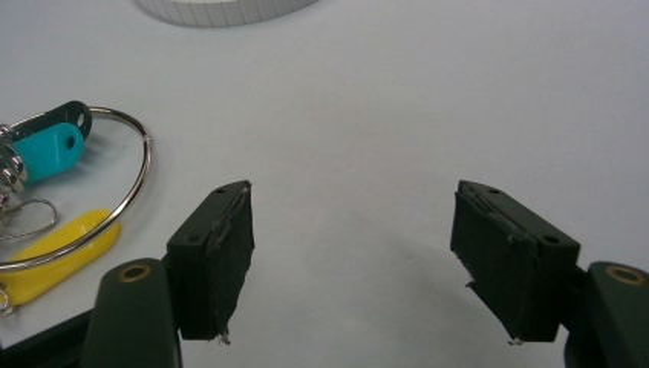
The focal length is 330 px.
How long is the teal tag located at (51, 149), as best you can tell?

2.9cm

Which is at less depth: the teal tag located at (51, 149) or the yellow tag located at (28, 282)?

The yellow tag

